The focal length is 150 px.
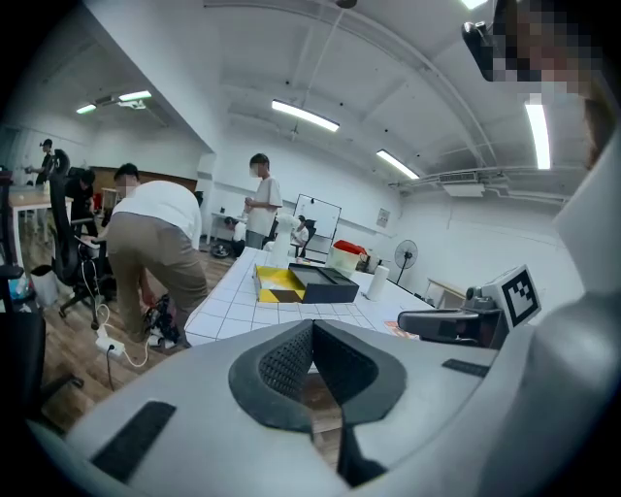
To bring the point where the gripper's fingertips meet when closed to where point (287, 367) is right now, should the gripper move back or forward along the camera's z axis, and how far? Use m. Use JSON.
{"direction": "back", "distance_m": 0.039}

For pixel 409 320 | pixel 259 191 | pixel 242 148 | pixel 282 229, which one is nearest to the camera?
pixel 409 320

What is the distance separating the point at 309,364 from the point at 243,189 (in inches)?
155.26

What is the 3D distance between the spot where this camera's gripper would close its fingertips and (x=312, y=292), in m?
0.395

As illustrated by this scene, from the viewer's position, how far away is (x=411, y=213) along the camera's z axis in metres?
4.121

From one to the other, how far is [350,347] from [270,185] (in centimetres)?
160.7

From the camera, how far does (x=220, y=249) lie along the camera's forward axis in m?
2.591

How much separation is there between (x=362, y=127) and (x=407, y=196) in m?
2.963

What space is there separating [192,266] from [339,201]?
382.8 cm

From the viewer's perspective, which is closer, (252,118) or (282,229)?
(282,229)

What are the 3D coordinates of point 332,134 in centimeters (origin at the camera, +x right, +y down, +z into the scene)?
(50.8, -276.1, 303.8)

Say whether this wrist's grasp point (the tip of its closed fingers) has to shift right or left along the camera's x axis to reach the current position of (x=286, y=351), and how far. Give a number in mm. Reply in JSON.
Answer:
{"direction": "left", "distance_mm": 22}

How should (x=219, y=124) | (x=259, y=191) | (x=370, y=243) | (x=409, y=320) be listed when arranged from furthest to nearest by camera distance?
(x=370, y=243), (x=219, y=124), (x=259, y=191), (x=409, y=320)

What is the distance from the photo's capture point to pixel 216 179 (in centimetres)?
306.5

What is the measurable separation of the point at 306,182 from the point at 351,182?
132.4cm

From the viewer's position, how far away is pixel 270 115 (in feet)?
8.742

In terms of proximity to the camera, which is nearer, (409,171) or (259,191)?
(259,191)

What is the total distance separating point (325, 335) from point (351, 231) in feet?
14.013

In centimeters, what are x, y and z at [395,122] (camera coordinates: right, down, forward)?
(166.7, -248.3, 214.8)

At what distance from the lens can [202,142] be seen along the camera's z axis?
2182 millimetres

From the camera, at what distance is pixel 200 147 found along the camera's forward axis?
261.0 centimetres

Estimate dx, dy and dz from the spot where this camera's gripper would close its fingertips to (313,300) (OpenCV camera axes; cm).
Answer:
(0.1, 13.5, 39.3)

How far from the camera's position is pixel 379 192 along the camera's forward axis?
4158mm

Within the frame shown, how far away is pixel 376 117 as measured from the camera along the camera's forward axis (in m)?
2.198

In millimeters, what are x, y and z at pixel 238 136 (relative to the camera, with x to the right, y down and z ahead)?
(-1852, -2815, 2955)

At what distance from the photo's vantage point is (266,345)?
6.6 cm

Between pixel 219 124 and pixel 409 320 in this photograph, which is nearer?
pixel 409 320
